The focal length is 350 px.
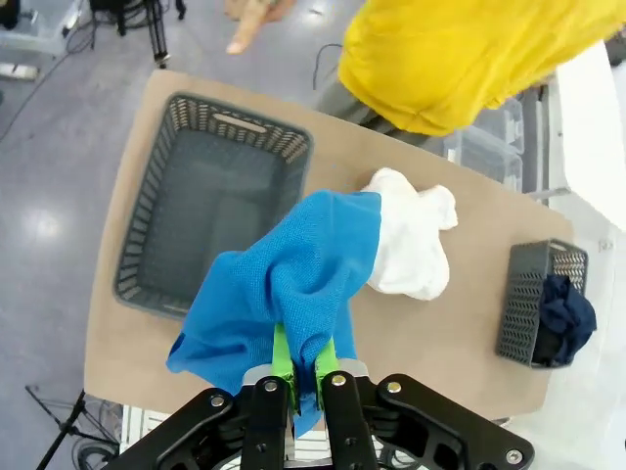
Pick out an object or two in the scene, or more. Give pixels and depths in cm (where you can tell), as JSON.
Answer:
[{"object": "blue garment", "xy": [284, 284]}, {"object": "empty basket", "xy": [210, 207], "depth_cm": 56.9}]

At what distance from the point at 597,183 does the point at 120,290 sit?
1.43 metres

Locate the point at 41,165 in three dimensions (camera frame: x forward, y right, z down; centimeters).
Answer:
(118.9, -116.8, -30.9)

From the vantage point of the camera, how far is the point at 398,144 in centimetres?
69.1

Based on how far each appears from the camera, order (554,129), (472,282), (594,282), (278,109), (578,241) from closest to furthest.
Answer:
(278,109)
(472,282)
(594,282)
(578,241)
(554,129)

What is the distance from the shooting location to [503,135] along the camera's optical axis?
1942mm

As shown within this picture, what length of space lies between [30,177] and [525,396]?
1994 millimetres

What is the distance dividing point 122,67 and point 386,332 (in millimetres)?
1525

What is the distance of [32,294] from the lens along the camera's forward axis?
45.57 inches

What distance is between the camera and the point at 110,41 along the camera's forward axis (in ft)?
4.21

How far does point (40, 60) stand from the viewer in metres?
1.17

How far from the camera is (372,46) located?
0.65 metres

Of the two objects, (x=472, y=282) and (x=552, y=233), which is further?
(x=552, y=233)

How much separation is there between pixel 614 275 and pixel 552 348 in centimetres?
137.0

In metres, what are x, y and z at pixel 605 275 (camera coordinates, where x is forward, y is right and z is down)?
(1.485, 1.649, 0.213)

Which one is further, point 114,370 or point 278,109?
point 278,109

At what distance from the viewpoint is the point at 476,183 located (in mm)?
757

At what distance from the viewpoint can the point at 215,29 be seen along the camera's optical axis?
1.44m
